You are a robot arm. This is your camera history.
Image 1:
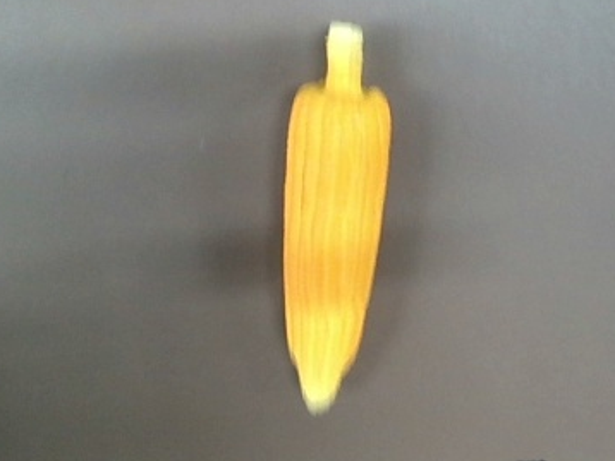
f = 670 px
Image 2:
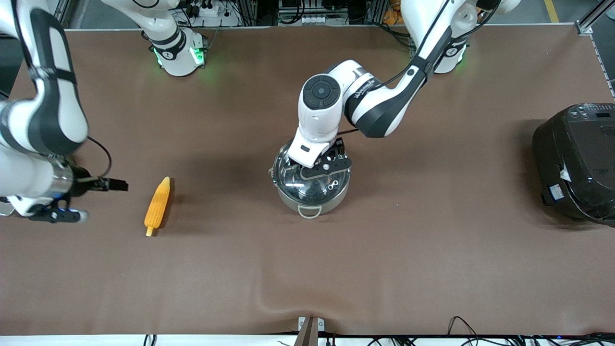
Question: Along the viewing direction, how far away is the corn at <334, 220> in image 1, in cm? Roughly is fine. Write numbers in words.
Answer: thirty-three centimetres

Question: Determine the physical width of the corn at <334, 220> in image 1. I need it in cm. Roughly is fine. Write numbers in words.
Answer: five centimetres

